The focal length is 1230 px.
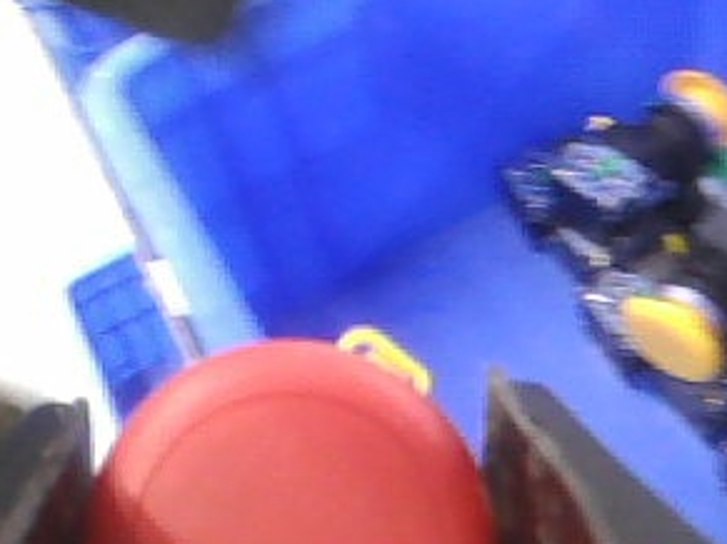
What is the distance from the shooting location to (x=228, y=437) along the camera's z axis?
11.1 centimetres

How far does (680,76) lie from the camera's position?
20.20 inches

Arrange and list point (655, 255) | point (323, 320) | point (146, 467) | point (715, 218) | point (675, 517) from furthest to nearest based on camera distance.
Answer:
point (323, 320) > point (655, 255) > point (715, 218) > point (146, 467) > point (675, 517)

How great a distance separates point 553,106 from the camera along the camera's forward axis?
542 millimetres

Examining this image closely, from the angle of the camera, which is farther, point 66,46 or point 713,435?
point 66,46

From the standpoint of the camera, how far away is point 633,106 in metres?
0.565

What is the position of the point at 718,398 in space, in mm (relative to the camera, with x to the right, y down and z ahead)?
(125, 44, 457)

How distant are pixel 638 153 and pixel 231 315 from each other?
0.218 meters

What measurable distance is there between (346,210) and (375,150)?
31mm

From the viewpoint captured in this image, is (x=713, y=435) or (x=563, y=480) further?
(x=713, y=435)

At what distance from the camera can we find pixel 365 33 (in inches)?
18.48

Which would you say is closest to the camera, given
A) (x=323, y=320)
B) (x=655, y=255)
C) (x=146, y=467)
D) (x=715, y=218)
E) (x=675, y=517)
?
(x=675, y=517)

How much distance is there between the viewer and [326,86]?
1.562ft

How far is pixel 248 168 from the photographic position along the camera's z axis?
48.3 cm

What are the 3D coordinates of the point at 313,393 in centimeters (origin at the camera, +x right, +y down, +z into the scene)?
(-0.5, 1.1, 11.3)

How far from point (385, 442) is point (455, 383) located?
401 mm

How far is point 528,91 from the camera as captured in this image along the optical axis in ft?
1.735

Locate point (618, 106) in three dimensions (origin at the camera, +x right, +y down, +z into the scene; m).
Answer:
(0.114, -0.075, 0.561)

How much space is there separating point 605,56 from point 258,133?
6.44 inches

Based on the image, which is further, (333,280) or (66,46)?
(333,280)

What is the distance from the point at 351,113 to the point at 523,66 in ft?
0.265

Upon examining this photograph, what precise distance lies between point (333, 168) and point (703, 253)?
146 mm

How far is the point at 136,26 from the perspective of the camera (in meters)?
0.165
